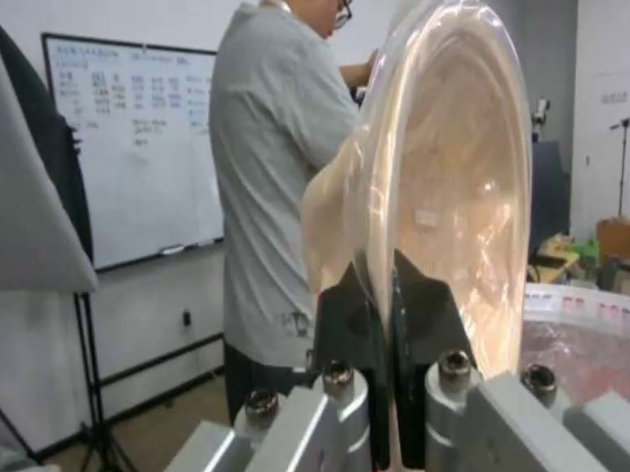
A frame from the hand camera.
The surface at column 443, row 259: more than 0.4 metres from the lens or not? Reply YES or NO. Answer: NO
